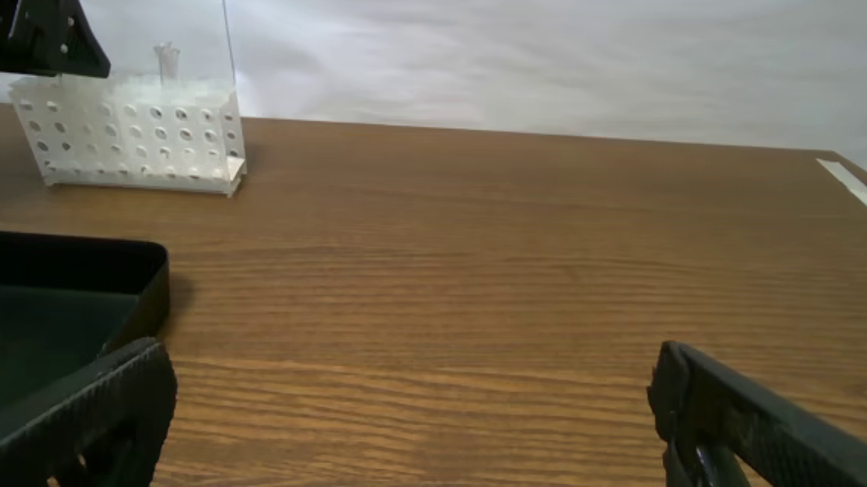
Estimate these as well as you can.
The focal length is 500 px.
**Question:** Along the tool's pointing axis, how far past the tip is the black tray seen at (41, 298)?
a. 19 centimeters
b. 28 centimeters
**Answer:** a

**Question:** Determine if the black tray is positioned left of the end effector.
a. No
b. Yes
**Answer:** b

